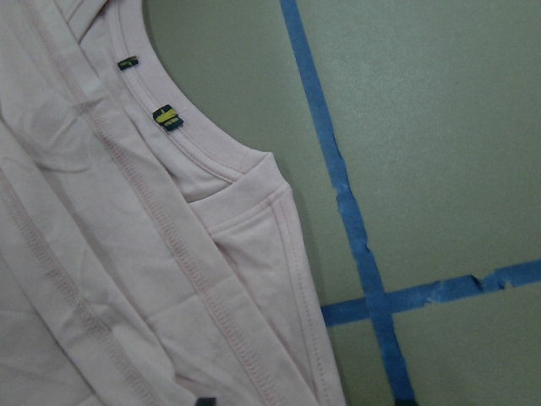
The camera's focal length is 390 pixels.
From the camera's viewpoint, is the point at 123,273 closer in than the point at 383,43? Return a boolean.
true
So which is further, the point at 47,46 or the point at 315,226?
point at 47,46
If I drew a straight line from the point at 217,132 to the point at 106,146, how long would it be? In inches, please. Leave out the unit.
2.5
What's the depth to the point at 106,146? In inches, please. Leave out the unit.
8.6
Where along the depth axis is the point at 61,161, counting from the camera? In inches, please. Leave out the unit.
8.6
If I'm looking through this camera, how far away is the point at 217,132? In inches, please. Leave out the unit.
8.5
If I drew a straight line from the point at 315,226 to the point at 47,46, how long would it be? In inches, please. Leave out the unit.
8.0
